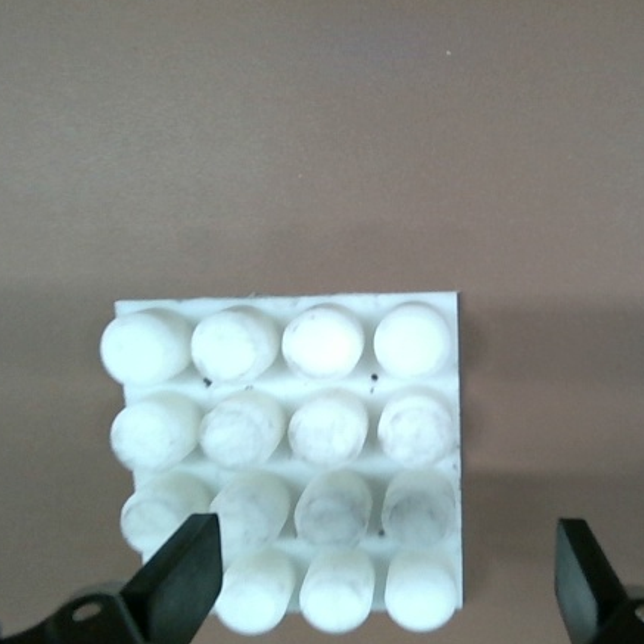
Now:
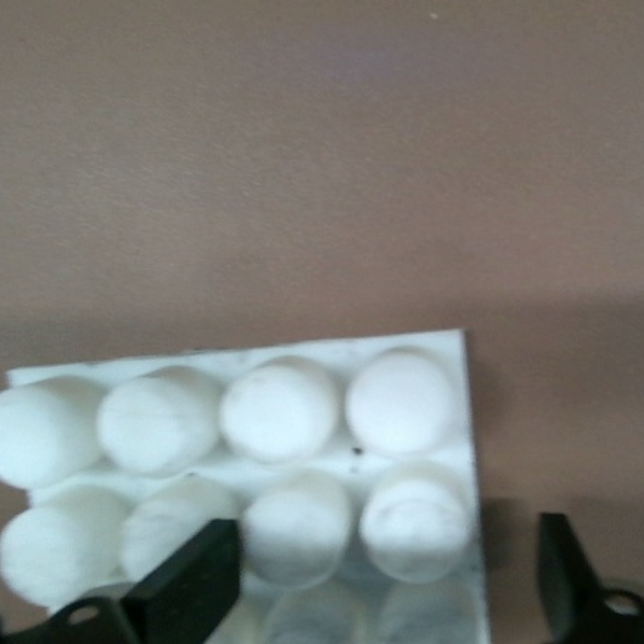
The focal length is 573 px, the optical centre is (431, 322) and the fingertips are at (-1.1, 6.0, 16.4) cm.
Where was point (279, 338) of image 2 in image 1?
[321, 289]
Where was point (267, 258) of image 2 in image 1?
[313, 226]
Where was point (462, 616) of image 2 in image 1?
[445, 495]
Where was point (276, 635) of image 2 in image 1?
[311, 502]
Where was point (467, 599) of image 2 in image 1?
[450, 485]
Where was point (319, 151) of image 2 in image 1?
[355, 146]
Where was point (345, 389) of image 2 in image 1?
[370, 331]
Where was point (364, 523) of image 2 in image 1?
[381, 424]
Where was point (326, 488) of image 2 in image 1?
[352, 401]
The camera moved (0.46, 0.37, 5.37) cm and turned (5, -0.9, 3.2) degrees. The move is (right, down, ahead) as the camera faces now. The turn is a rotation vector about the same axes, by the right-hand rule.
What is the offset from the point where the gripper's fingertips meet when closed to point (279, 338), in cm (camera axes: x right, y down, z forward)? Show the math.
Match in image 1: (321, 289)
Lens distortion: small
Corrected for the turn = (321, 289) rotated by (-5, 0.9, -3.2) degrees = (330, 345)
Parallax in x = 330 − 279 = 51 px
Pixels from centre = 330 − 431 = -101 px
Depth = (focal length × move right − pixels from centre × move ahead) / parallax = (573 × 0.46 − (-101) × 5.37) / 51 = (263.58 − (-542.37)) / 51 = 805.95 / 51 = 15.8 cm
Right of the camera = (x − centre x) × depth / focal length = (279 − 431) × 15.8 / 573 = -4.2 cm
Down from the camera = (y − centre y) × depth / focal length = (338 − 322) × 15.8 / 573 = 0.4 cm
From the fingertips = (right, down, depth) − fingertips = (-4.2, 0.4, 15.8) − (-1.1, 6.0, 16.4) = (-3.1, -5.6, -0.6) cm
Between the fingers? no
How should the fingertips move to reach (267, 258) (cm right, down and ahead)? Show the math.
Match in image 1: (313, 226)
Lens distortion: small
Corrected for the turn = (313, 226) rotated by (-5, 0.9, -3.2) degrees = (320, 283)
Parallax in x = 320 − 267 = 53 px
Pixels from centre = 320 − 431 = -111 px
Depth = (focal length × move right − pixels from centre × move ahead) / parallax = (573 × 0.46 − (-111) × 5.37) / 53 = (263.58 − (-596.07)) / 53 = 859.65 / 53 = 16.2 cm
Right of the camera = (x − centre x) × depth / focal length = (267 − 431) × 16.2 / 573 = -4.6 cm
Down from the camera = (y − centre y) × depth / focal length = (258 − 322) × 16.2 / 573 = -1.8 cm
From the fingertips = (right, down, depth) − fingertips = (-4.6, -1.8, 16.2) − (-1.1, 6.0, 16.4) = (-3.5, -7.8, -0.2) cm
Between the fingers? no
